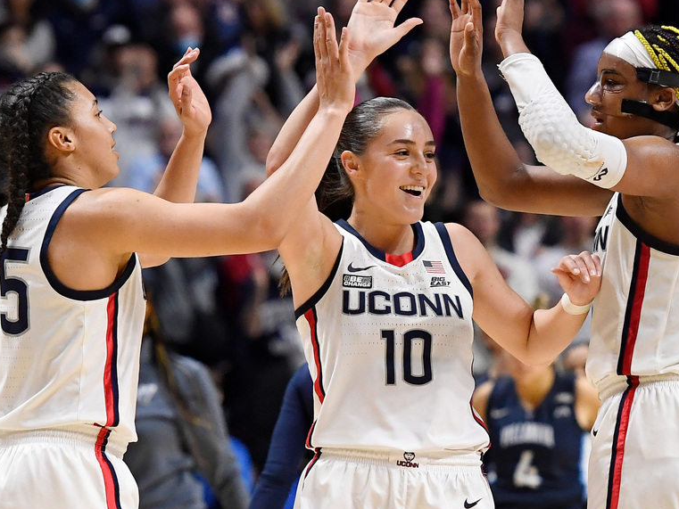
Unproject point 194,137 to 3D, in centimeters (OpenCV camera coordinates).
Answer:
(-55, -44, 843)

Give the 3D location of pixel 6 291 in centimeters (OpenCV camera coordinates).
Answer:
(-107, 12, 727)

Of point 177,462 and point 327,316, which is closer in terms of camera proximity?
point 327,316

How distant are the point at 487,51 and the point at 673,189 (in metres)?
16.8

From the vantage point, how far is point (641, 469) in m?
7.57

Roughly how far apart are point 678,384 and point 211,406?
507cm

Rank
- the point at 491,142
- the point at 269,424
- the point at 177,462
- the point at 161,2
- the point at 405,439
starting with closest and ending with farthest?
the point at 405,439 → the point at 491,142 → the point at 177,462 → the point at 269,424 → the point at 161,2

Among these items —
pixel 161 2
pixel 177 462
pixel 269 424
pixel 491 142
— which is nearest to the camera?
pixel 491 142

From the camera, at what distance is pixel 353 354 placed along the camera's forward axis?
7729 millimetres

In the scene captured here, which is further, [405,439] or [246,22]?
[246,22]

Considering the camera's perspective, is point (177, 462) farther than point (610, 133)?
Yes

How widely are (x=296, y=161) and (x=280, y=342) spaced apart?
1090cm

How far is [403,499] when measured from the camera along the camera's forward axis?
750 cm

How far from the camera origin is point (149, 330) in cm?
1250

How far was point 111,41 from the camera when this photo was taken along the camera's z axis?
68.2 feet

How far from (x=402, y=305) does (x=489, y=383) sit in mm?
7245

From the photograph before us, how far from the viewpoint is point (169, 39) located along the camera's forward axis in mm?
21956

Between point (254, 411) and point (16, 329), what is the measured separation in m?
10.3

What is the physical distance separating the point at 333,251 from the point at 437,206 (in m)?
12.9

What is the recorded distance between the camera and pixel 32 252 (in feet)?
23.5

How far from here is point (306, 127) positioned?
8.01 meters

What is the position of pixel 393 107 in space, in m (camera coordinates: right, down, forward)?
(0.20, -0.55, 8.40)

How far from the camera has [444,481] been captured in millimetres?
7627
